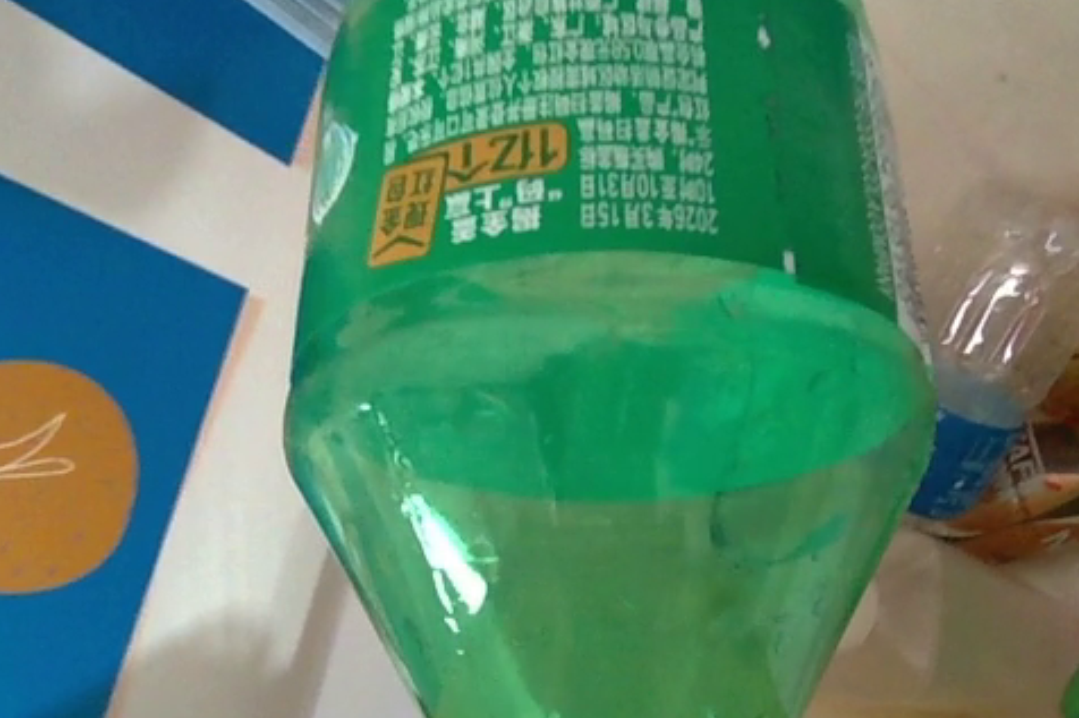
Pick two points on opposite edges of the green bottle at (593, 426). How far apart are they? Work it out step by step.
Real span ≈ 5.4 cm
Edge pixels: (286, 426), (930, 426)
Span in the image = 930 - 286 = 644 px
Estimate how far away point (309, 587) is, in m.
0.789
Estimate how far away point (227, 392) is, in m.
0.709
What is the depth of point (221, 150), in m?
0.682
